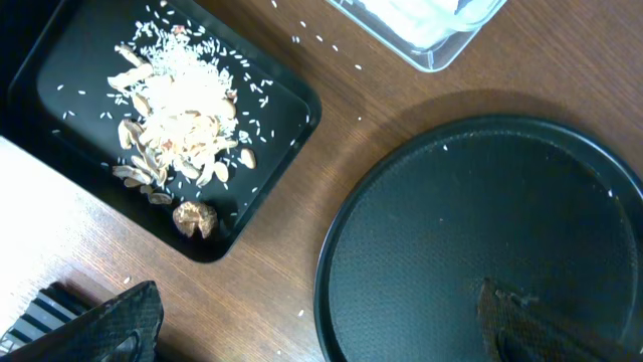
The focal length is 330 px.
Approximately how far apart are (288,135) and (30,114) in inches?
9.77

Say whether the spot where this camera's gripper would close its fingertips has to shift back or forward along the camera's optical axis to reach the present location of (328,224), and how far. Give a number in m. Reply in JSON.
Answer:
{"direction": "forward", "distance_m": 0.239}

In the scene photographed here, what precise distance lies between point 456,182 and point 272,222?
0.191m

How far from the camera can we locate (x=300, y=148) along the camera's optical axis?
314mm

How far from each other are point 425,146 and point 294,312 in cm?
21.8

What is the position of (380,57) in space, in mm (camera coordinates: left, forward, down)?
(-56, 317, -122)

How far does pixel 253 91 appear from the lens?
0.315 metres

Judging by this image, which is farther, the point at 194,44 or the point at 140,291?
the point at 194,44

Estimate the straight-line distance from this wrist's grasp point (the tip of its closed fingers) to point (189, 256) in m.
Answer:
0.236

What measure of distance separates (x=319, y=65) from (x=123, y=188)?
226mm

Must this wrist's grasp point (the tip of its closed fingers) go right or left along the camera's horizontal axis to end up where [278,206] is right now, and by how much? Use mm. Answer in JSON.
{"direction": "left", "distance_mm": 43}

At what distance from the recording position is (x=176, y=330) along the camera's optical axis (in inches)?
13.44

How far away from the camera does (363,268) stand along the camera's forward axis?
339mm

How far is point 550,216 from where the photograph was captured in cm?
33.8

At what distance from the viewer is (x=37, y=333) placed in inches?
12.45

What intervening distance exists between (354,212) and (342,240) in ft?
0.103

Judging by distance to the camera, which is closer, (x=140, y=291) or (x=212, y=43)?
(x=140, y=291)

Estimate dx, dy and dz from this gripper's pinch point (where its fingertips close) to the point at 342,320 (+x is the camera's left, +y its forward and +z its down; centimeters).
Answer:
(-2.2, 25.0, 11.2)

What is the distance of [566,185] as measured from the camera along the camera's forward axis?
33.4 cm

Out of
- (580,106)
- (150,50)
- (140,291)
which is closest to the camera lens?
(140,291)

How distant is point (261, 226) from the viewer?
1.091 ft

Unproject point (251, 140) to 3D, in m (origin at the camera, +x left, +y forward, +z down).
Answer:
(0.069, 0.320, -0.042)

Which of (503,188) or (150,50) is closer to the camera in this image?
(150,50)

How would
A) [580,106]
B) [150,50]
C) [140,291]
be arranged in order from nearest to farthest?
[140,291] → [150,50] → [580,106]

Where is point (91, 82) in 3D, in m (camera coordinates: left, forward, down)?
(0.220, 0.309, -0.095)

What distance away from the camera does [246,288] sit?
339 mm

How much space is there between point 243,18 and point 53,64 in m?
0.185
